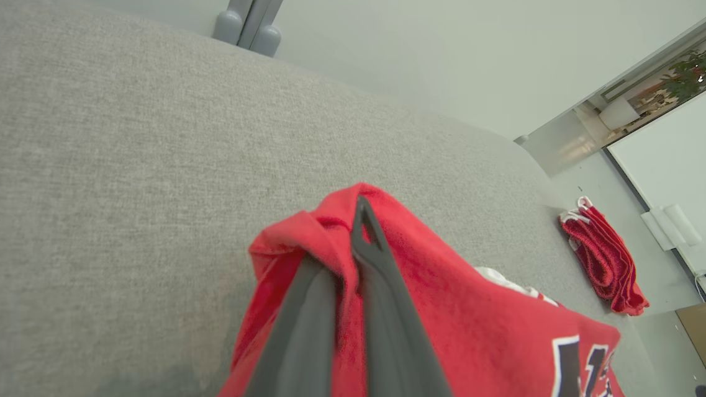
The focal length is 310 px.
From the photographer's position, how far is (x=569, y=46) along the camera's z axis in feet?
2.447

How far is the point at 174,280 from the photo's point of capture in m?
0.130

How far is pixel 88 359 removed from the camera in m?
0.102

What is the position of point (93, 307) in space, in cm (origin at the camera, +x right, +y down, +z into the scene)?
(-10.0, 4.2, 11.0)

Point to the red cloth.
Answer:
[437, 322]

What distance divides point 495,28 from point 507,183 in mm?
424

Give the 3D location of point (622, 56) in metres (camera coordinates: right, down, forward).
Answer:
(0.744, -0.393, 0.825)

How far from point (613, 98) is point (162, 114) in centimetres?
528.8

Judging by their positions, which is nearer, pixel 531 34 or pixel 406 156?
pixel 406 156

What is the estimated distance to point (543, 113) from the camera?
0.997 m

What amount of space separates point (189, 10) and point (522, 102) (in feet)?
2.945

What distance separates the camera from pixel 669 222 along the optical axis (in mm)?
2711

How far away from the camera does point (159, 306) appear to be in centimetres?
12.3

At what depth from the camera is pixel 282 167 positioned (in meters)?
0.199

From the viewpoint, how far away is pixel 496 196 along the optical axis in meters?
0.370

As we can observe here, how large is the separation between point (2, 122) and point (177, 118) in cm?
7.6

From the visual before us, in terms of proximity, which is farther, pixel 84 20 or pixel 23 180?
pixel 84 20

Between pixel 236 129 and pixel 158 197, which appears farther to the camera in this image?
pixel 236 129
